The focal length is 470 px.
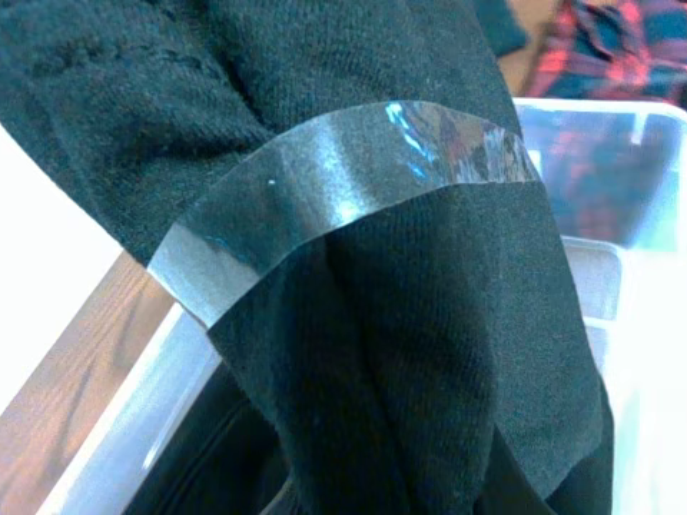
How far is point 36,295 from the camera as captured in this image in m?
0.474

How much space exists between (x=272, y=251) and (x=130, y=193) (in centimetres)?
2.7

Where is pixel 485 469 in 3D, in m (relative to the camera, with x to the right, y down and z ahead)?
(0.019, 0.029, 0.061)

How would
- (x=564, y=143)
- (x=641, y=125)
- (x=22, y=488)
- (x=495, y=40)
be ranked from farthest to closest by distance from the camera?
(x=495, y=40) → (x=22, y=488) → (x=564, y=143) → (x=641, y=125)

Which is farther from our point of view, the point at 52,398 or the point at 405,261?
the point at 52,398

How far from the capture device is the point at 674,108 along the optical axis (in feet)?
0.834

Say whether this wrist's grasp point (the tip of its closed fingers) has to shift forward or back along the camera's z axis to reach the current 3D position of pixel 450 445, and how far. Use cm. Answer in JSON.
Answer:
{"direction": "back", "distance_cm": 3.0}

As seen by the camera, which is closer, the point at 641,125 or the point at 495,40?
the point at 641,125

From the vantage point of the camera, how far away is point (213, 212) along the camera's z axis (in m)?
0.076

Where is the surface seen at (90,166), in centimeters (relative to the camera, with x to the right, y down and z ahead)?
(-4.1, -1.5, 8.1)

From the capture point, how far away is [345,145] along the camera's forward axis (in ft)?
0.238

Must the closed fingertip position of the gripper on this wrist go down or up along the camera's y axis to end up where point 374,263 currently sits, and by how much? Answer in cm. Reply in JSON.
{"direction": "up", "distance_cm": 3.3}

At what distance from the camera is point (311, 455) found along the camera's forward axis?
0.068 meters

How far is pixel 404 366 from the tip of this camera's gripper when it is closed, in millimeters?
33

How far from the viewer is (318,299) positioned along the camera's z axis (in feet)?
0.229

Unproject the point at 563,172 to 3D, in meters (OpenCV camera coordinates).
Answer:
(0.159, -0.062, 0.322)

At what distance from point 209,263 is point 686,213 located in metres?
0.248

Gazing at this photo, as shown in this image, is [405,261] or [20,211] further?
[20,211]

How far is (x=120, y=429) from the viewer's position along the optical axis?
0.264 metres

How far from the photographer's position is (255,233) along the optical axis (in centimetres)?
7.4

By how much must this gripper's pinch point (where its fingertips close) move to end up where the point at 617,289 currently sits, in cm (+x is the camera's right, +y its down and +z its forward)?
(20.3, -0.9, 24.5)

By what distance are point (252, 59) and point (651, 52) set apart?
0.517 m

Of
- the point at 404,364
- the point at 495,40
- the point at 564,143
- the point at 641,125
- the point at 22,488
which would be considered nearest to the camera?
the point at 404,364

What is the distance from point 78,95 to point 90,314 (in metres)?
0.491

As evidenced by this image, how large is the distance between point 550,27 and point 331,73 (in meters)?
0.575

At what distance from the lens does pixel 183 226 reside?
0.078 metres

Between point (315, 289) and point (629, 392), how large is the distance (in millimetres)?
310
